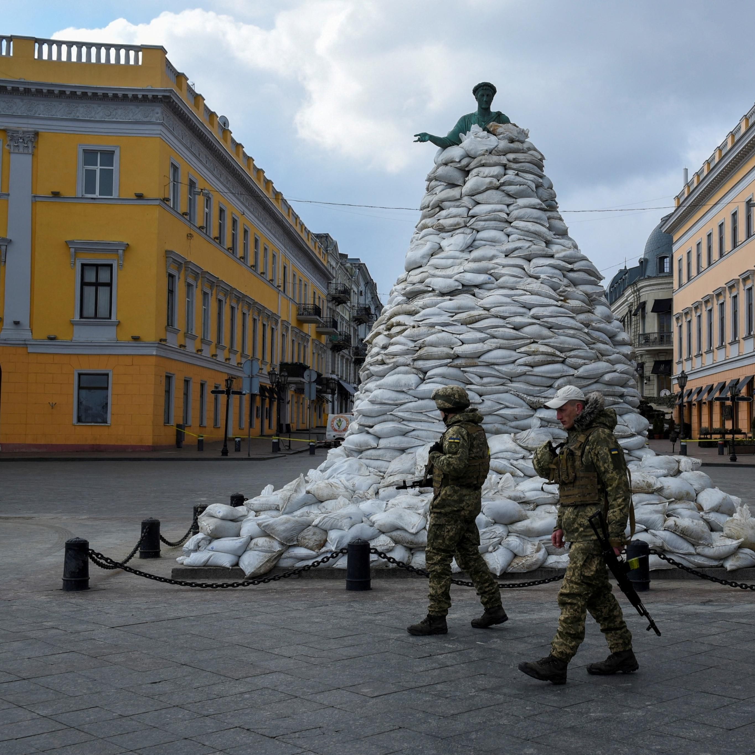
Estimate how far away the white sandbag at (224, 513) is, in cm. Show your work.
Edge pixels: (206, 508), (245, 515)
True size ~ 32.6 cm
Size in pixels = sqrt((245 - 206)**2 + (515 - 508)**2) = 40 px
Focal length ~ 960 px
Depth = focal length * true size / size in pixels = 960 * 32.6 / 40 = 782.4 cm
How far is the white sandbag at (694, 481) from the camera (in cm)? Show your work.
Edge pixels: (677, 476), (713, 488)
True size ~ 35.0 cm
Size in pixels = sqrt((713 - 677)**2 + (488 - 476)**2) = 38 px
Depth = focal length * true size / size in pixels = 960 * 35.0 / 38 = 884.2 cm
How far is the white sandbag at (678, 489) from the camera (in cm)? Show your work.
Edge pixels: (656, 490), (695, 494)
True size ~ 34.0 cm
Size in pixels = sqrt((695 - 656)**2 + (494 - 490)**2) = 39 px
Depth = focal length * true size / size in pixels = 960 * 34.0 / 39 = 836.9 cm
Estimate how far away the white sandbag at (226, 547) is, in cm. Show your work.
Edge pixels: (207, 546), (247, 546)
True size ~ 31.7 cm
Size in pixels = 247 - 207 = 40 px
Depth = focal length * true size / size in pixels = 960 * 31.7 / 40 = 760.8 cm
